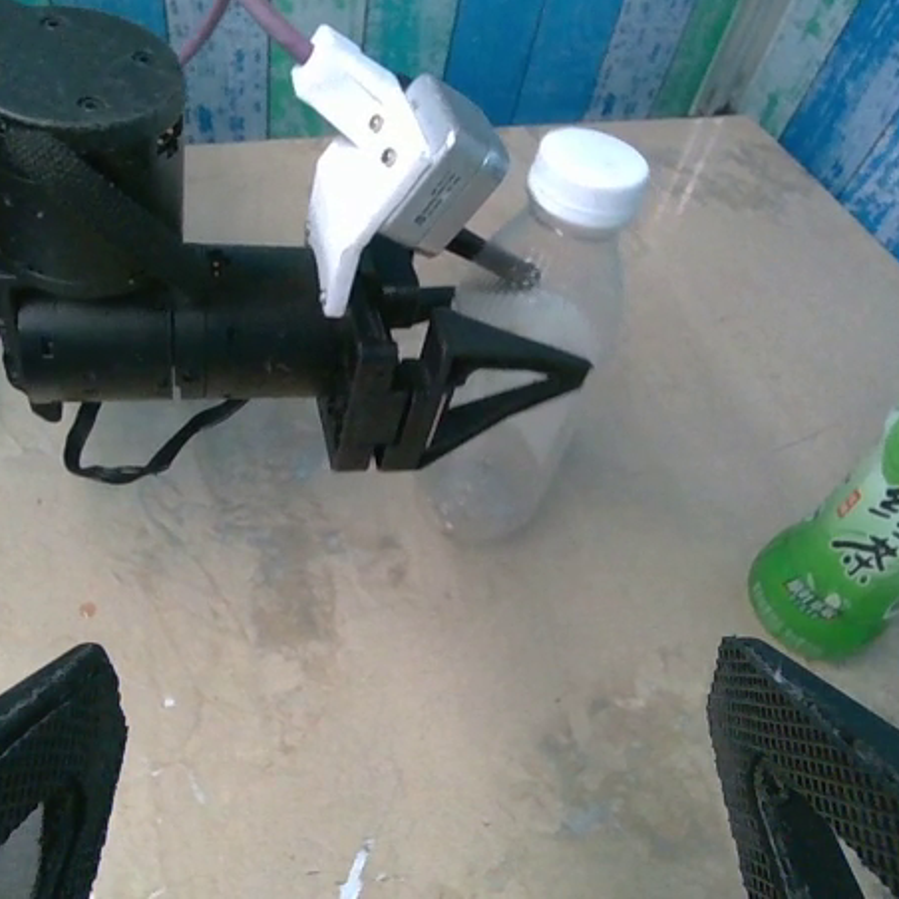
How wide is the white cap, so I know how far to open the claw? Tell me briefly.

About 3.8 cm, judging by the image.

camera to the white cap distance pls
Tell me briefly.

It's roughly 25.6 cm from the lens.

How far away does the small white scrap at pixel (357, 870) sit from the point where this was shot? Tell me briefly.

Estimated at 31.8 cm.

